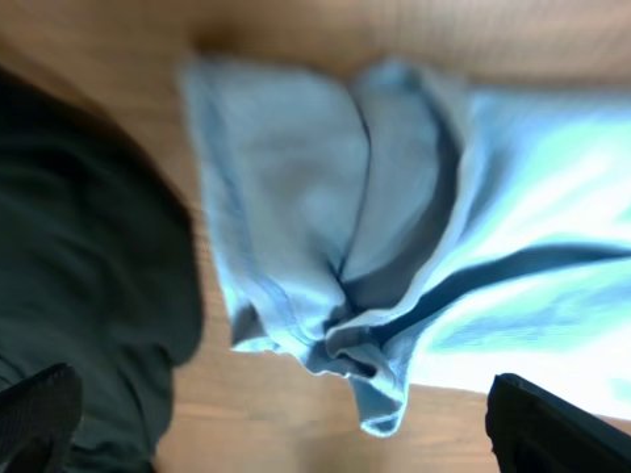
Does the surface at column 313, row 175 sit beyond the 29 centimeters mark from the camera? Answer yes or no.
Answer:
no
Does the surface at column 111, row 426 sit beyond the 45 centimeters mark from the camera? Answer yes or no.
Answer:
no
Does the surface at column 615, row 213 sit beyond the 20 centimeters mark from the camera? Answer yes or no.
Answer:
no
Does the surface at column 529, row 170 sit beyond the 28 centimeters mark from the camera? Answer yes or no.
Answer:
no
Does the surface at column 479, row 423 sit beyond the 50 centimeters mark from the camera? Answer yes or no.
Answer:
no
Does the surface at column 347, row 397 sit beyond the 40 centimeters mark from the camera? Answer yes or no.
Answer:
no
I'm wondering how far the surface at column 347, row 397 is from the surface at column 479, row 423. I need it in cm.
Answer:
roughly 8.3 centimeters
